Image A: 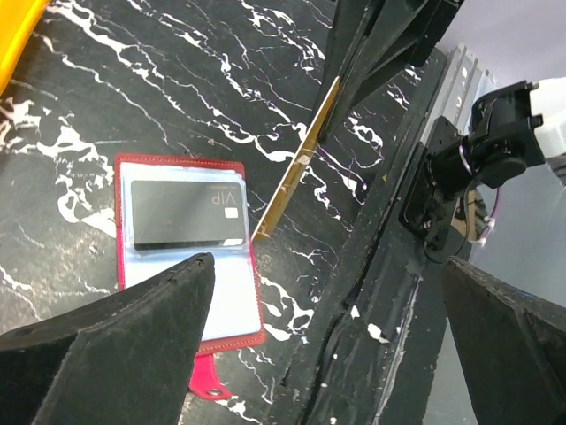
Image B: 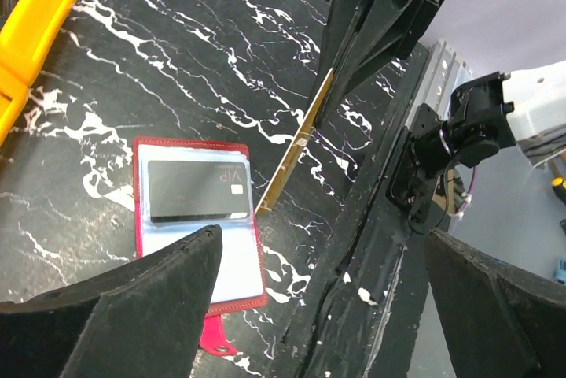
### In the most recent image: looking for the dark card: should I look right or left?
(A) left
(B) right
A

